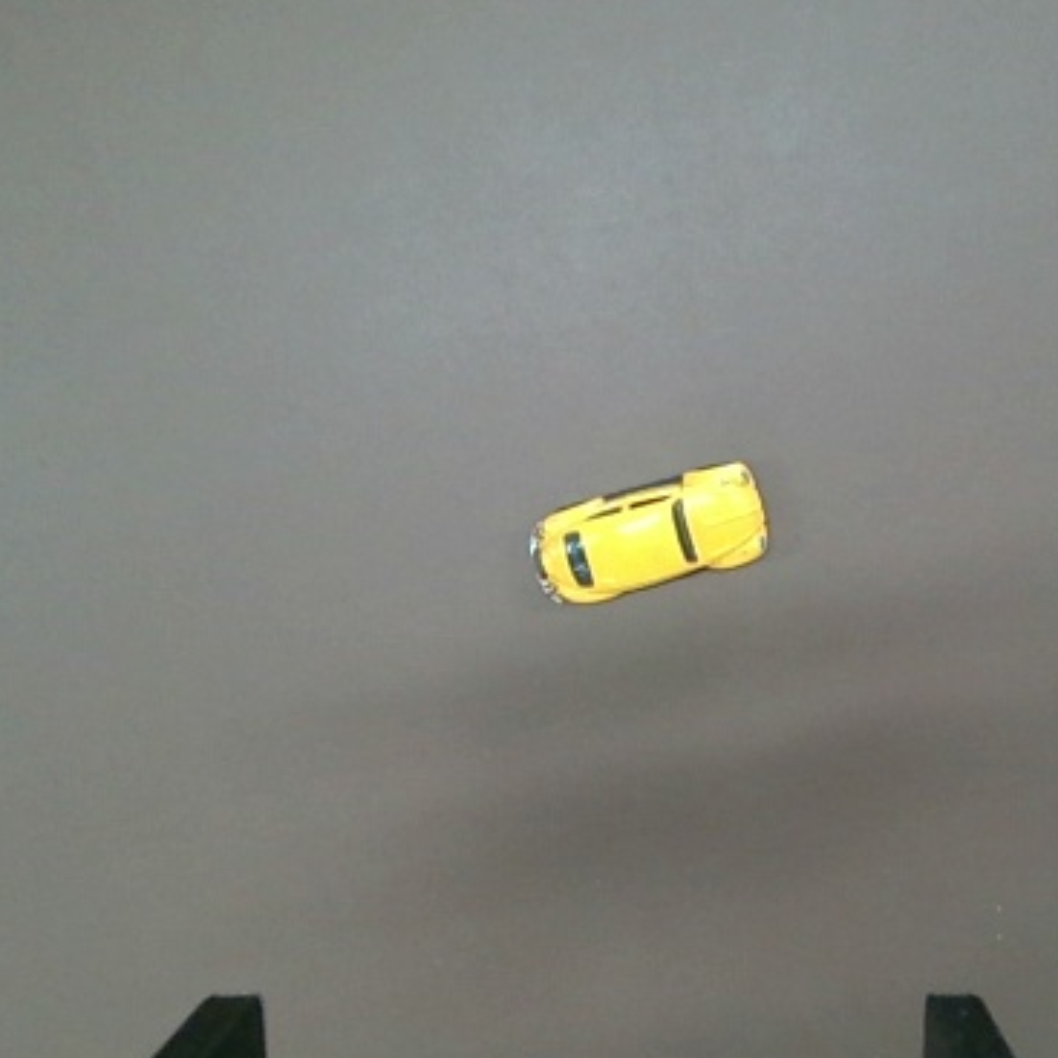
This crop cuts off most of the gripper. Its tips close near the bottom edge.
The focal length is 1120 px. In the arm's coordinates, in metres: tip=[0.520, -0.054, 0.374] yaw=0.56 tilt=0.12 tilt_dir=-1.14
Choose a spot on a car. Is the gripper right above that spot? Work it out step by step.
Car: pixel (606, 549)
Spot straight below the gripper: (658, 567)
Error right in the picture ~ -0.022 m
Error up in the picture ~ 0.009 m
Picture right, in the arm's axes = (cos(yaw), sin(yaw)) = (cos(0.56), sin(0.56)) = (0.847, 0.531)
Picture up, in the arm's axes = (-sin(yaw), cos(yaw)) = (-0.531, 0.847)
Move = error right * picture right + error up * picture up = -0.022 * (0.847, 0.531) + 0.009 * (-0.531, 0.847) = (-0.023, -0.004) m
Target = tip + move = (0.520, -0.054) + (-0.023, -0.004) = (0.497, -0.058) m
Distance to move = sqrt((-0.023)**2 + (-0.004)**2) = 0.023 m
Lined up (within 0.02 m)? 0.023 >= 0.02, so no
